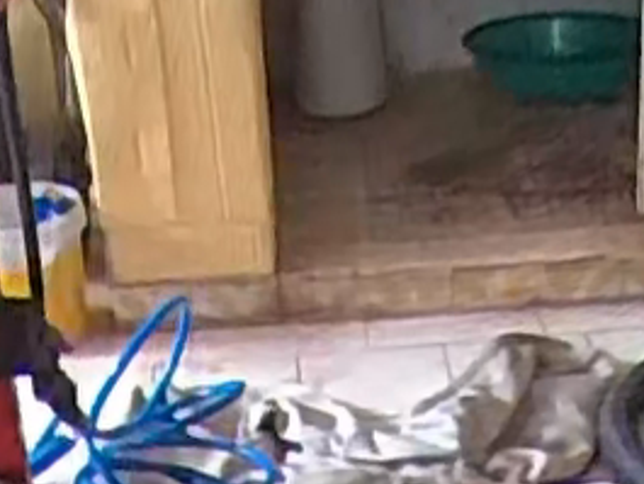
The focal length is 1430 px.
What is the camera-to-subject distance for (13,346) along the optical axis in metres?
1.33

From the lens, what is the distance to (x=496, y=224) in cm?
239.3

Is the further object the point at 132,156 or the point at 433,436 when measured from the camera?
the point at 132,156

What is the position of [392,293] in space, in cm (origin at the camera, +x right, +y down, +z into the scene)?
(11.3, 8.2, 227.4)

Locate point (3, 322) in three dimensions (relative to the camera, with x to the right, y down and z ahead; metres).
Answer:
(-0.301, 0.076, 1.358)

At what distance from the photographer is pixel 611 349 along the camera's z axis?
2.03m

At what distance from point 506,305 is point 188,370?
499mm

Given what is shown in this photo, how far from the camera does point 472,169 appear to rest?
8.761 ft

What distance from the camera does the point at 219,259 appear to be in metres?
2.14

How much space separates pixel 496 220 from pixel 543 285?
26.8cm

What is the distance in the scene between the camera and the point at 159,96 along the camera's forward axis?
200.9 cm

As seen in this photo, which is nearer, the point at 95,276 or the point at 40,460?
the point at 40,460

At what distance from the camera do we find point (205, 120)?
2.09m

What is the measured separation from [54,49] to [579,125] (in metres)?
1.02

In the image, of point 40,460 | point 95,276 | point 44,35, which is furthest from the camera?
point 44,35

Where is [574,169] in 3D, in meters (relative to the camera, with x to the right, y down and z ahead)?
(0.468, -0.135, 2.629)

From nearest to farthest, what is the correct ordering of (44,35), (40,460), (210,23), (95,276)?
(40,460) < (210,23) < (95,276) < (44,35)

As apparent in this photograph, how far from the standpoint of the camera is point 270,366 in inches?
82.13

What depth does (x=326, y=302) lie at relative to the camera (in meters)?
2.24

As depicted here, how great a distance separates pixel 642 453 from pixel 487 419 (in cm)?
18.8

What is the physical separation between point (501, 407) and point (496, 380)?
0.08m

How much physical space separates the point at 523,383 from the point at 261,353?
408 mm

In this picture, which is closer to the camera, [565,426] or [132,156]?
[565,426]
